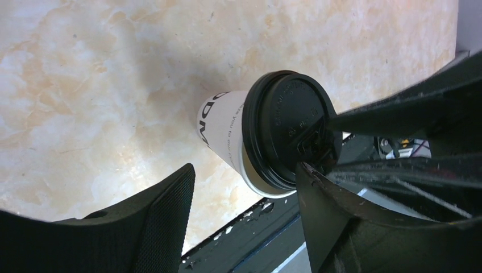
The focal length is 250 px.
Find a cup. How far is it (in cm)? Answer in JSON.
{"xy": [261, 129], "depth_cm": 15.8}
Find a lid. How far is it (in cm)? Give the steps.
Position in the image: (288, 109)
Edge pixels: (258, 80), (312, 164)
Apparent size = sqrt((312 - 258)^2 + (164 - 80)^2) = 100 px
Actual size ≈ 6.8 cm
Depth = focal length * actual size / apparent size = 250 * 6.8 / 100 = 17.0 cm
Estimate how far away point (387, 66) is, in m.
0.432
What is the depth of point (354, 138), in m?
0.420
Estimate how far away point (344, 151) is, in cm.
41.2
